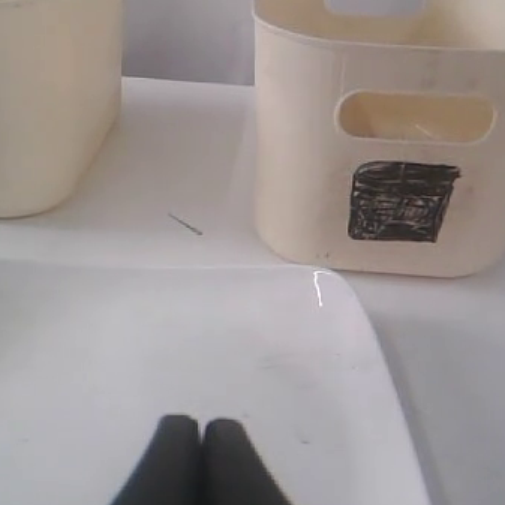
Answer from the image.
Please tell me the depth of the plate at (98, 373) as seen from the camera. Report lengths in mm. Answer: Roughly 393 mm
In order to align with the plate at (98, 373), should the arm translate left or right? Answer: Left
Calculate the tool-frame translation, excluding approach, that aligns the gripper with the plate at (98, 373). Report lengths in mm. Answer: Left: 51 mm / down: 119 mm
